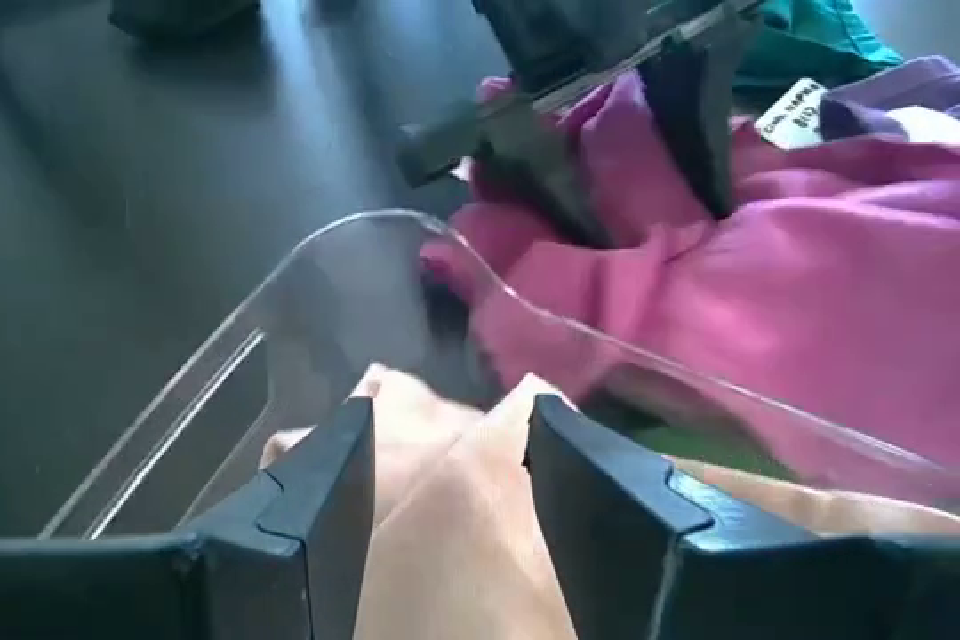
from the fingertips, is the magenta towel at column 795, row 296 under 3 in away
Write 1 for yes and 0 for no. 0
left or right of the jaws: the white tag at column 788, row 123 From what I can see, right.
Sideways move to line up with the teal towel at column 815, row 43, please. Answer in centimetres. Approximately 21.2 cm right.
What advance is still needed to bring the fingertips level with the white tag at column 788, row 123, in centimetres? About 22.6 cm along the axis.
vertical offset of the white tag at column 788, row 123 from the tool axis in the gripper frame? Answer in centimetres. You'd move 4.7 cm up.
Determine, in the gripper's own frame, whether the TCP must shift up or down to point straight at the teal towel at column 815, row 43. It's up in the gripper's frame.
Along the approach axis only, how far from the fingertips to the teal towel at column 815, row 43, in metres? Something like 0.244 m.
